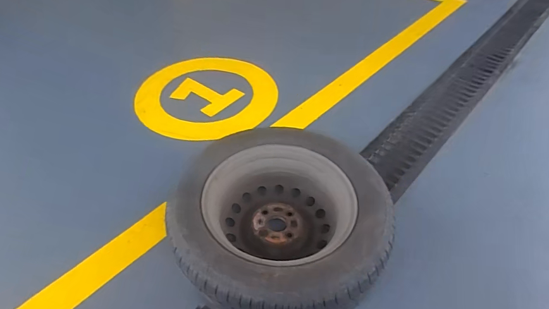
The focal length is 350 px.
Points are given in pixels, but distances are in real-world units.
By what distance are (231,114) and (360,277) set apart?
2.874ft

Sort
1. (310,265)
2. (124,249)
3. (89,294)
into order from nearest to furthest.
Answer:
(310,265), (89,294), (124,249)

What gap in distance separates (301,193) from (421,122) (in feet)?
1.98

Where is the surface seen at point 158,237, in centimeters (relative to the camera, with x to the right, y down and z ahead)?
(-34.0, 24.3, 100.2)

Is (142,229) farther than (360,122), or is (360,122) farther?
(360,122)

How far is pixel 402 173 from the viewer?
117.8 centimetres

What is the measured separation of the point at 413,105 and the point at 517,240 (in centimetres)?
61.7

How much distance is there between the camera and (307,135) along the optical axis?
1093 mm

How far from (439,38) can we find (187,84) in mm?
1299

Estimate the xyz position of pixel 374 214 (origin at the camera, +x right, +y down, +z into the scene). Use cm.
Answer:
(23.1, 14.1, 83.8)

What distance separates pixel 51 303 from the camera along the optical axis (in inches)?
31.08

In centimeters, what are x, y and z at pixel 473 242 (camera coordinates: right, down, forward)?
(55.8, 25.1, 102.9)

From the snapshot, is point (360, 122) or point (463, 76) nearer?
point (360, 122)

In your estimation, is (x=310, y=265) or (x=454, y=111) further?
(x=454, y=111)

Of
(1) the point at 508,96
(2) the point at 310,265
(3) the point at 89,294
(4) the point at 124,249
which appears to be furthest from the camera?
(1) the point at 508,96

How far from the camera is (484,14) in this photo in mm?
2112

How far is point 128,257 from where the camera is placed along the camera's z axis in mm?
934

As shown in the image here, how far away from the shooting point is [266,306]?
69.2 centimetres

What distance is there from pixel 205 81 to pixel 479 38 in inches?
54.63

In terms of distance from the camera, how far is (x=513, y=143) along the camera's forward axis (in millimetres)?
1276

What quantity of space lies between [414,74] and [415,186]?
2.184ft

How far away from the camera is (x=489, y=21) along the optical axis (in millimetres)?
2025

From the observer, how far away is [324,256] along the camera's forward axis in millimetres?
776
